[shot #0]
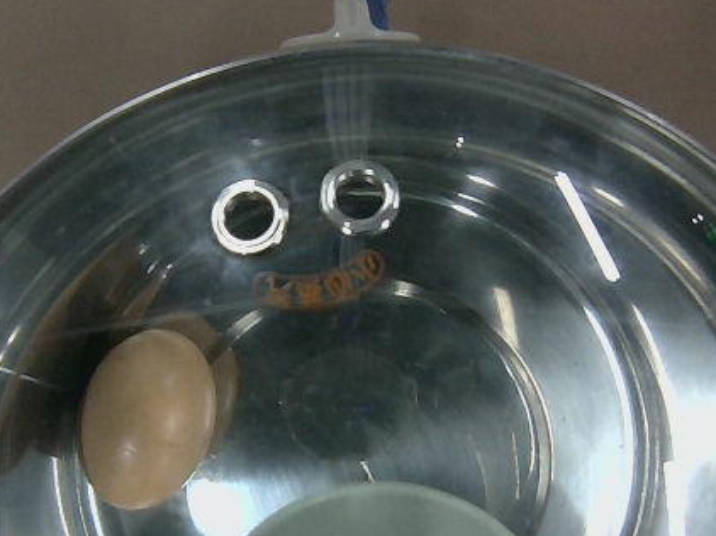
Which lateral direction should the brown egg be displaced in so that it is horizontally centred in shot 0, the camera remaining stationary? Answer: right
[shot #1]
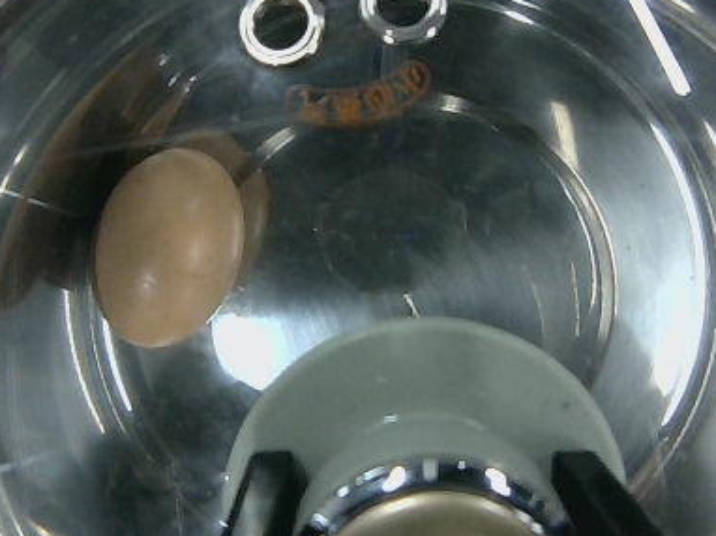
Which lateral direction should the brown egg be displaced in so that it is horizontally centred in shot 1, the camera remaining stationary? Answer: right
